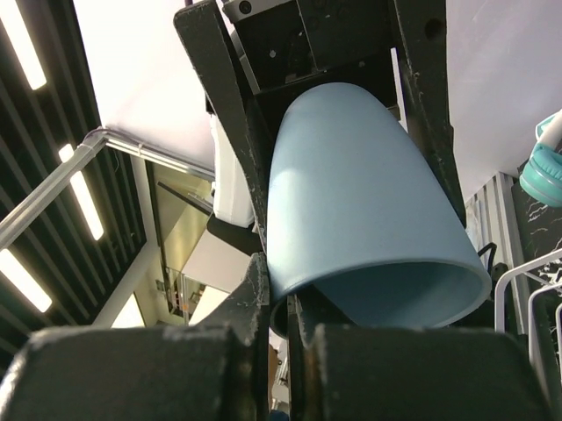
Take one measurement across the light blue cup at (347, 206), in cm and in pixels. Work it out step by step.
Actual span: about 6.5 cm
Edges: (268, 211), (448, 201)
Apparent span = sqrt((448 - 268)^2 + (211 - 201)^2) = 180 px
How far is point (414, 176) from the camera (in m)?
0.120
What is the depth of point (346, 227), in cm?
10.4
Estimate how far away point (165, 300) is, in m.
4.362
